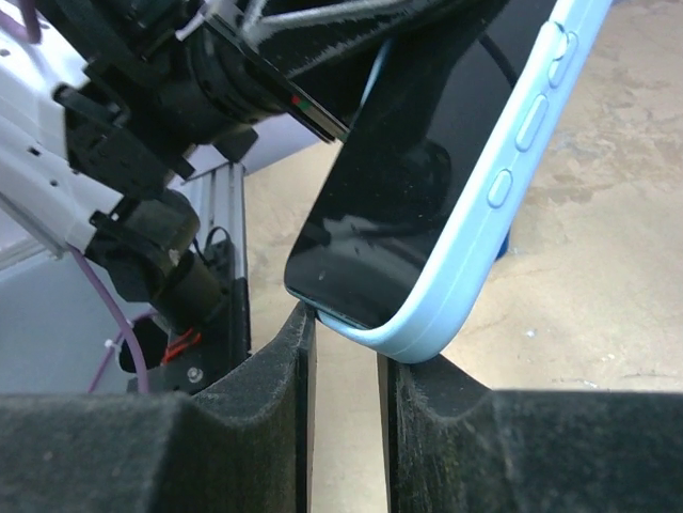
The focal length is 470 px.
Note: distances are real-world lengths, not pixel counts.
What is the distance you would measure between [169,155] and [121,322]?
0.151 meters

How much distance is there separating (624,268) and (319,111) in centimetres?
28.0

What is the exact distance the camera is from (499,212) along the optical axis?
3.41 inches

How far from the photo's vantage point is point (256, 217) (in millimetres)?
583

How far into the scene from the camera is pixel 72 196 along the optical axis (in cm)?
35.2

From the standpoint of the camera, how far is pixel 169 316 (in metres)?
0.435

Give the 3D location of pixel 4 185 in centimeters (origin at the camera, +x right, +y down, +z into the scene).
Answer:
(-25.4, -5.4, 35.5)

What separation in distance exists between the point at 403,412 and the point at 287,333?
3.8 cm

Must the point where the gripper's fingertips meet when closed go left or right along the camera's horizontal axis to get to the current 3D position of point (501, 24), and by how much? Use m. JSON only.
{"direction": "right", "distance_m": 0.033}

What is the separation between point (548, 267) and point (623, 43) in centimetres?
35.2

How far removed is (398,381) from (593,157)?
414 millimetres

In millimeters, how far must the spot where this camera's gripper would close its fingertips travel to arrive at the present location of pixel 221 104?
139

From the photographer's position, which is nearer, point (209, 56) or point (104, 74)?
point (209, 56)

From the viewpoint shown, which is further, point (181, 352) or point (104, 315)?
point (104, 315)

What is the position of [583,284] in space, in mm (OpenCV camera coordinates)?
(182, 21, 342)

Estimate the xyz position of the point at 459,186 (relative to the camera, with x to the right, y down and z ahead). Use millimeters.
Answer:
(23, -13, 89)

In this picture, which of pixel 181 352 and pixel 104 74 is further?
pixel 181 352

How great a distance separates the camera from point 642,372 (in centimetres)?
28.4

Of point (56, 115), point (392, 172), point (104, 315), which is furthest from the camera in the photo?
point (104, 315)

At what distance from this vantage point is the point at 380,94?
13.4 cm

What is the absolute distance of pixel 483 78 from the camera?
9.8 centimetres

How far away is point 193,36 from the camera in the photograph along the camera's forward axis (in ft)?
0.740

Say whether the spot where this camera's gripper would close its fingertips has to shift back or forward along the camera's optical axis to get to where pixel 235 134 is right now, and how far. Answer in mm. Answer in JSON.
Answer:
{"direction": "forward", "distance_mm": 111}

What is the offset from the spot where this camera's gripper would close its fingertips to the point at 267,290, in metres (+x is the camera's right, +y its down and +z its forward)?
(-0.079, 0.017, 0.330)

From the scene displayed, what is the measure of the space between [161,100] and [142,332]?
0.986 ft

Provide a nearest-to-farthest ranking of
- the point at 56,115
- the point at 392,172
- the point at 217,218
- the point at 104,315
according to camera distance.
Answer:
the point at 392,172 → the point at 56,115 → the point at 104,315 → the point at 217,218

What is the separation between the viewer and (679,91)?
44.3 cm
